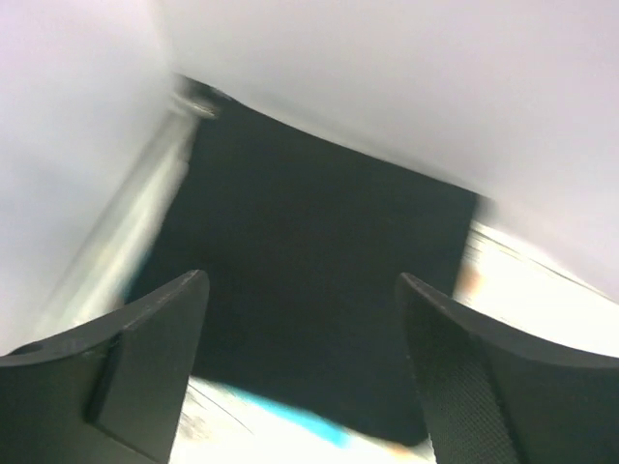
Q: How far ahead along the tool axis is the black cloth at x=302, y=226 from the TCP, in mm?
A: 138 mm
